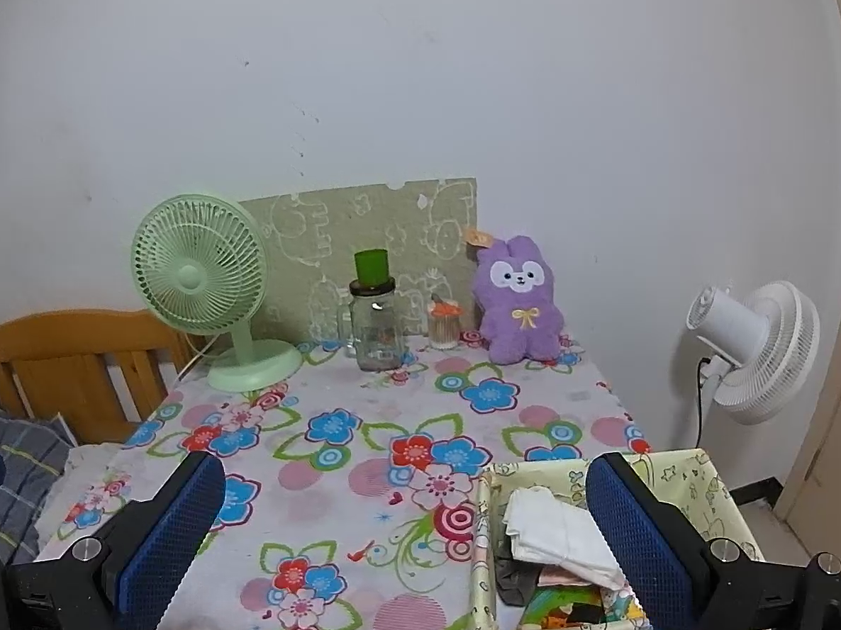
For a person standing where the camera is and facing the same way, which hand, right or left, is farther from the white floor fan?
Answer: left
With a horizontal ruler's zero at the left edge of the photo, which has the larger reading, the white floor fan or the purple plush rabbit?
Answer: the white floor fan
